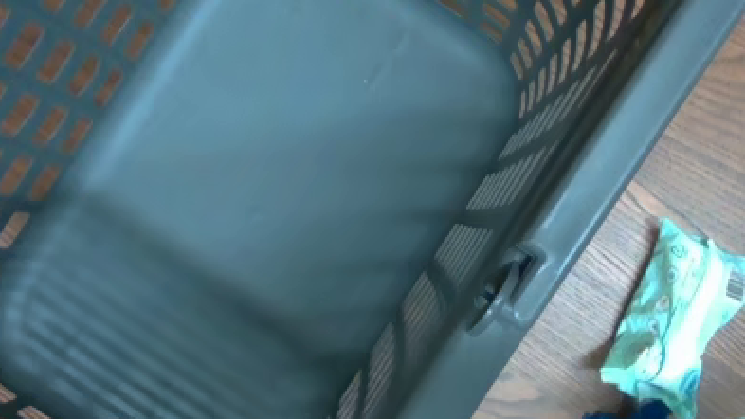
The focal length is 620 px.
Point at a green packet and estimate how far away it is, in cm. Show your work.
Position in the image: (698, 285)
Opposite edges: (639, 397), (715, 244)
Span in the image = √((715 − 639)² + (397 − 244)²) = 171 px
Physical span ≈ 11.5 cm
Distance from the camera = focal length × physical span / span in the image = 620 × 11.5 / 171 = 41.7 cm
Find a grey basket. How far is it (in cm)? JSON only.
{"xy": [395, 69], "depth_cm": 41.7}
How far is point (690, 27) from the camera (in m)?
0.157
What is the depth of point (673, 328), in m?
0.400
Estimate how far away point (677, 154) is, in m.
0.440
